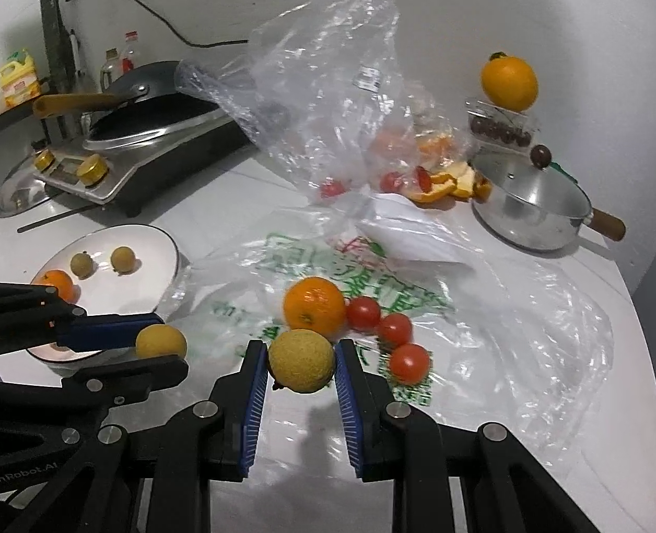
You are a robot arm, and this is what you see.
How far back from the lens is the printed bag at x=304, y=257 (centimetres)?
28.0
What is the depth value of the plate at x=159, y=257 (centimetres)?
27.5
How far into the scene is the spot at x=417, y=390, counting from the camera (centimetres)?
20.4
Report the depth value at the spot at x=552, y=222. (Unit: centimetres)
28.3
Which would the camera see as farther away: the spot at x=378, y=458 or the spot at x=531, y=99?
spot at x=531, y=99
